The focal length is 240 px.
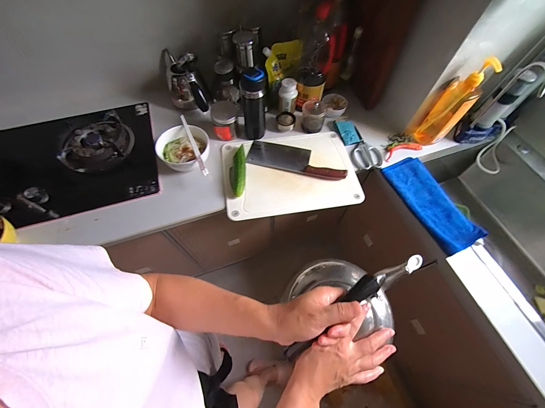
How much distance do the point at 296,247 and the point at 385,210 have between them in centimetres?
49.8

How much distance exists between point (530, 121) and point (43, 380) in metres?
1.28

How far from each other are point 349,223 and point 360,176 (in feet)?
1.04

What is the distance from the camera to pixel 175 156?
2.298ft

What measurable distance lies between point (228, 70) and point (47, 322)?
2.490 ft

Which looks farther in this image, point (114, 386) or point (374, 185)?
point (374, 185)

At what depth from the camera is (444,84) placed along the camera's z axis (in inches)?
26.77

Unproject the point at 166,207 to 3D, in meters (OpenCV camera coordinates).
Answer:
(-0.301, 0.011, 0.677)

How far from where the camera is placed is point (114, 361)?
8.73 inches

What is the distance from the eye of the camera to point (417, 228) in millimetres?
1035

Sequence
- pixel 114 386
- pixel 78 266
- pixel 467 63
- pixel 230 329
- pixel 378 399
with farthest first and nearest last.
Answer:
pixel 378 399
pixel 467 63
pixel 230 329
pixel 78 266
pixel 114 386

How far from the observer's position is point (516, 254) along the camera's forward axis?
0.85 meters

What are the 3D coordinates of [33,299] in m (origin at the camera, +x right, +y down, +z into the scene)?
(-0.200, 0.080, 0.199)

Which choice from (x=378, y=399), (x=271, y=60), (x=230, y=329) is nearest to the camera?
(x=230, y=329)

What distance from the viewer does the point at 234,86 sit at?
821mm

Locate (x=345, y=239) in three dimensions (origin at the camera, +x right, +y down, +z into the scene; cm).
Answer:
(36.8, 18.1, 120.8)

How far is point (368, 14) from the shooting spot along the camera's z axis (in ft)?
2.50

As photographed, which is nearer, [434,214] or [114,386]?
[114,386]

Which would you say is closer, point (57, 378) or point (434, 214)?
point (57, 378)

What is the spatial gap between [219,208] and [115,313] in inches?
17.31

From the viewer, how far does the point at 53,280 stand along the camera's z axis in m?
0.23

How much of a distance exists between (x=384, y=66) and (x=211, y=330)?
907mm

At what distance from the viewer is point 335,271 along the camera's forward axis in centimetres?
45.5
